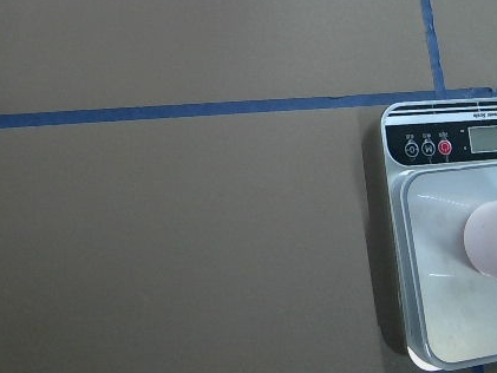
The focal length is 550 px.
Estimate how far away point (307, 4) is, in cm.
46.3
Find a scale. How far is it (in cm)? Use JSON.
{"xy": [442, 159], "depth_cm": 44.3}
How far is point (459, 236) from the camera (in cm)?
41.9
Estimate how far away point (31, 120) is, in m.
0.405
